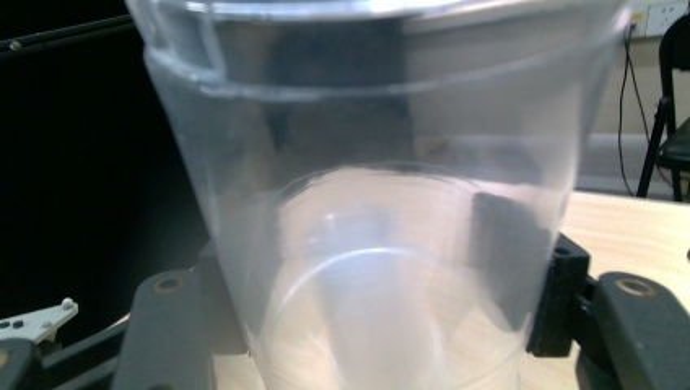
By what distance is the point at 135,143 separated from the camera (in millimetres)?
1152

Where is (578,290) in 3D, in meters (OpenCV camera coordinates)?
(0.050, 0.020, 0.075)

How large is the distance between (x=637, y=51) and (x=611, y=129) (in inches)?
10.30

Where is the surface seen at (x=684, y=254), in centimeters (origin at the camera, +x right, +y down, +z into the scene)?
(31.4, 5.4, 32.4)

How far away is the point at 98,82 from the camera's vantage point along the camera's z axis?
1.057 m

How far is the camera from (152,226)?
1189mm

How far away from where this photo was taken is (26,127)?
0.939 meters

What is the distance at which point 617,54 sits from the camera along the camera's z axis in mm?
1160

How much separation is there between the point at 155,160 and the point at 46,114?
12.25 inches

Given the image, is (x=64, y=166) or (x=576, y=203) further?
(x=64, y=166)

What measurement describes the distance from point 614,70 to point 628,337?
1495 millimetres

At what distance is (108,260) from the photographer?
42.94 inches

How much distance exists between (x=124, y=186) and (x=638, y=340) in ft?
4.301

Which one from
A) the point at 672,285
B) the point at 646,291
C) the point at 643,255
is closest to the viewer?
the point at 646,291

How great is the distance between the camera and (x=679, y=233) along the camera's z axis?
0.346 metres

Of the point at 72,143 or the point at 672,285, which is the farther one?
the point at 72,143

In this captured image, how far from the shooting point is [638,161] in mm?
1232

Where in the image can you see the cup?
[383,202]
